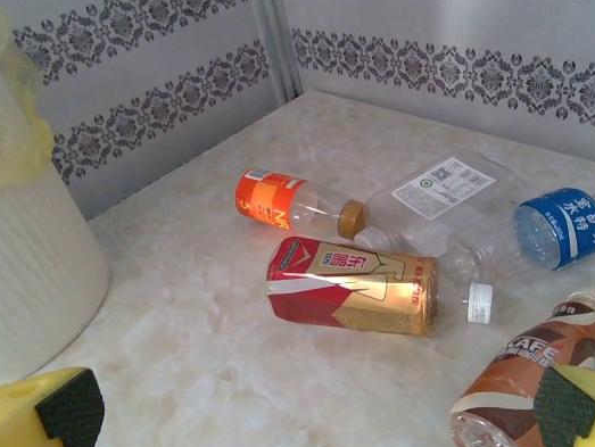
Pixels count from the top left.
1. camera-to-spot at (153, 174) minus camera-to-spot at (341, 377)? Round it.
About 15 inches.
2. Tell me by how much the spot at (129, 35) is farther from the camera than the spot at (395, 220). Round it.
Approximately 9 inches.
3. which one is more distant the spot at (319, 212) or the spot at (117, 230)
The spot at (117, 230) is more distant.
4. Find the depth of the spot at (58, 249). Round it.
Depth: 17 inches.
